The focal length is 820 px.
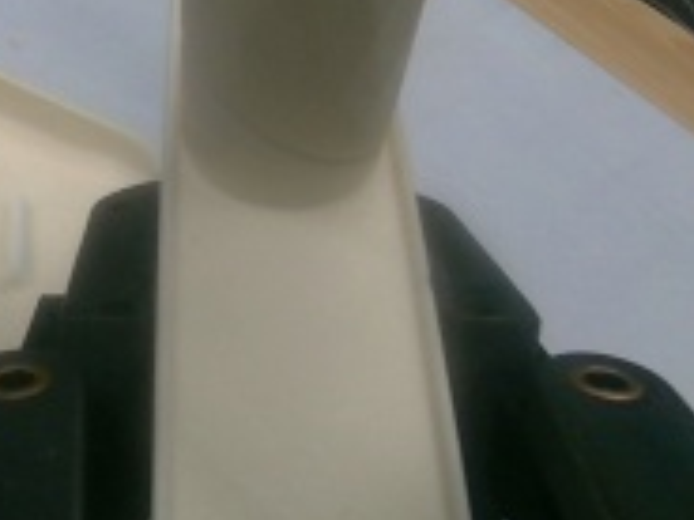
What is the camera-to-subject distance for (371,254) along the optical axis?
0.09 metres

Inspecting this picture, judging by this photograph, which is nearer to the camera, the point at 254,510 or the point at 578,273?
the point at 254,510

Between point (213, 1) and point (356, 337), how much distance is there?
0.04m

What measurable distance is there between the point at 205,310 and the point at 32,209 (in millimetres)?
185

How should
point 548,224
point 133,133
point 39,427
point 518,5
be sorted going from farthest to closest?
point 518,5 > point 548,224 > point 133,133 > point 39,427

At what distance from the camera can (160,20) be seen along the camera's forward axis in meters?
0.31

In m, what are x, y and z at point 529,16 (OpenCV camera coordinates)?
(0.079, -0.108, 0.380)

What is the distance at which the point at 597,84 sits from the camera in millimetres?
360

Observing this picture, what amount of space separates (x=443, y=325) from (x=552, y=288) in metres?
0.21

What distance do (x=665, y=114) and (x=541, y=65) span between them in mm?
53

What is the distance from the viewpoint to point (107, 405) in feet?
0.25

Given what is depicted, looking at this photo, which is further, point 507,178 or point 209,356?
point 507,178

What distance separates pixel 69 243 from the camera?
0.24m

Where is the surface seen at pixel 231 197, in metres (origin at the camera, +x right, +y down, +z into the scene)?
(-0.013, -0.007, 0.089)

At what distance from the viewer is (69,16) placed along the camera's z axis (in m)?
0.30

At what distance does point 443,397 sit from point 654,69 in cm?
37.0

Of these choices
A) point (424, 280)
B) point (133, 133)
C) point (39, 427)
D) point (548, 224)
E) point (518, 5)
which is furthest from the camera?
point (518, 5)

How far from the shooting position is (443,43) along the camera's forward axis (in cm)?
35.1

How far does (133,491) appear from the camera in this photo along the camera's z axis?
0.251 feet

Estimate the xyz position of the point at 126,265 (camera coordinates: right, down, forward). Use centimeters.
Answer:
(-2.4, 0.1, 8.7)

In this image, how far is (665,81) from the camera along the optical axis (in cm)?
40.6

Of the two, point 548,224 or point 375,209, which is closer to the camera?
point 375,209
